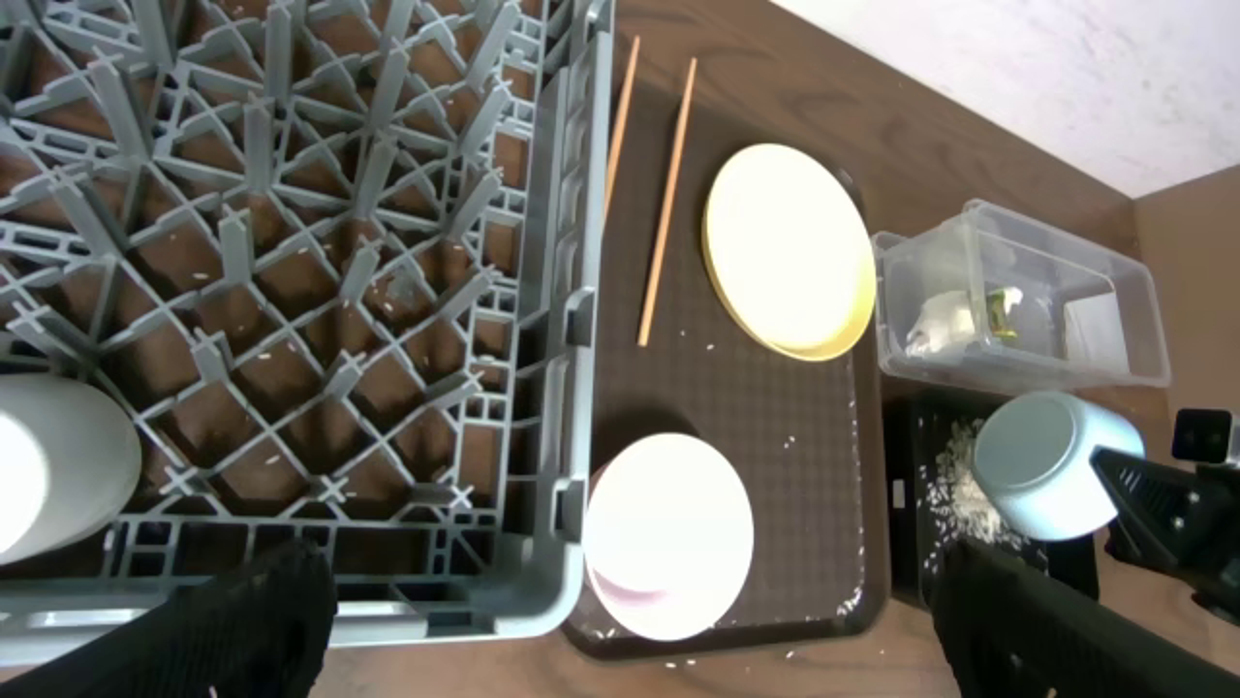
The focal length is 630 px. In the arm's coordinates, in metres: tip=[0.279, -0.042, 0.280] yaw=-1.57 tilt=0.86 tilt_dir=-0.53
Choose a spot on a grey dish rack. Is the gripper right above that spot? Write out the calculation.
Grey dish rack: pixel (299, 268)
Spot straight below the gripper: (356, 530)
Gap right in the image ≈ -0.043 m
Gap up in the image ≈ 0.138 m
Image right, in the arm's axes = (cos(yaw), sin(yaw)) = (cos(-1.57), sin(-1.57)) = (0.001, -1.000)
Image up, in the arm's axes = (-sin(yaw), cos(yaw)) = (1.000, 0.001)
Move = gap right × image right + gap up × image up = -0.043 × (0.001, -1.000) + 0.138 × (1.000, 0.001) = (0.138, 0.043) m
Goal = tip + move = (0.279, -0.042) + (0.138, 0.043) = (0.417, 0.001) m
Length of the move = √(0.138² + 0.043²) = 0.145 m
Lined up (within 0.02 m)? 0.145 ≥ 0.02, so no
